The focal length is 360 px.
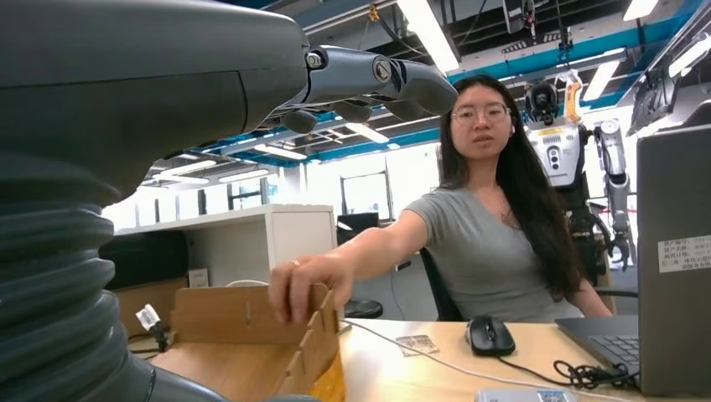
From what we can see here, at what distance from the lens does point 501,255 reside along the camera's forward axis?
0.84 meters
